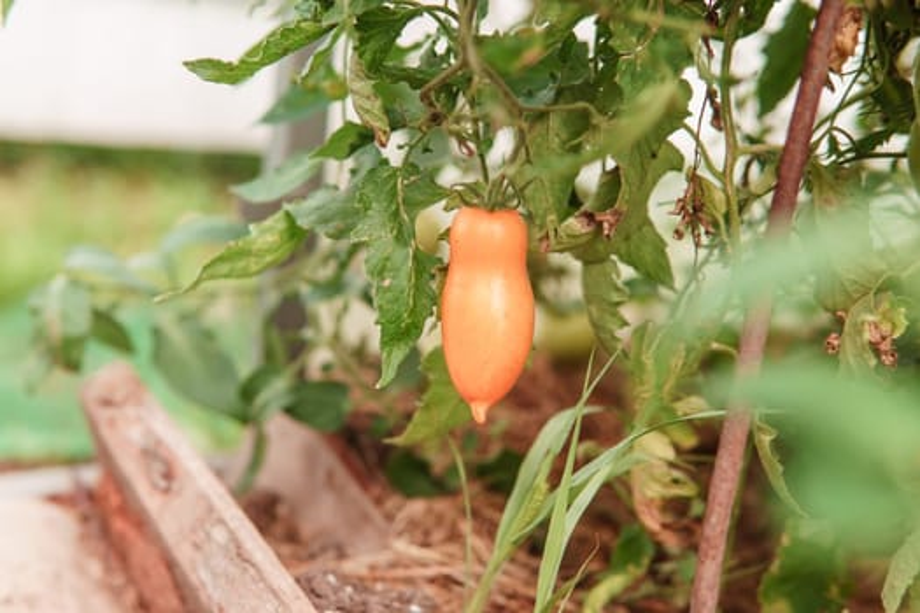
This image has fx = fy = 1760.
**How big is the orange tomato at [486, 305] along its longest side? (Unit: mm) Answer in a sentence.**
The actual length of the orange tomato at [486, 305] is close to 99 millimetres.

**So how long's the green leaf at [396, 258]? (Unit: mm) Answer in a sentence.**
The object referred to as the green leaf at [396, 258] is roughly 102 millimetres long.

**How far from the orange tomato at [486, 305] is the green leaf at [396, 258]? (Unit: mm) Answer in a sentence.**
The actual distance between the green leaf at [396, 258] and the orange tomato at [486, 305] is close to 58 millimetres.

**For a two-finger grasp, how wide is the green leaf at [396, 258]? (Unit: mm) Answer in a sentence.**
Width-wise, the green leaf at [396, 258] comes in at 34 millimetres.

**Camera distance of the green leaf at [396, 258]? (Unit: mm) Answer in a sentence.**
The green leaf at [396, 258] appears at a camera distance of 849 millimetres.

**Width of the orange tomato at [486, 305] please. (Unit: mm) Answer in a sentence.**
Side to side, the width of the orange tomato at [486, 305] is about 43 millimetres.

